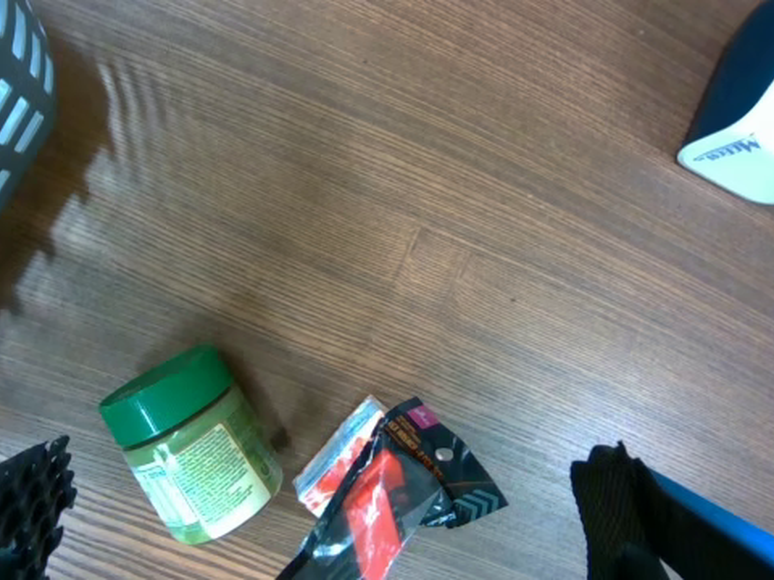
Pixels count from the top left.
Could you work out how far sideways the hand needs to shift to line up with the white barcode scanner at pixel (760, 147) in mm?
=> Lining my fingers up with the white barcode scanner at pixel (760, 147) takes a sideways move of 256mm to the right.
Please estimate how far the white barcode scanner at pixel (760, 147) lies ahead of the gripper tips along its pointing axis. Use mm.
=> Along where the gripper points, the separation between its tips and the white barcode scanner at pixel (760, 147) is 238mm.
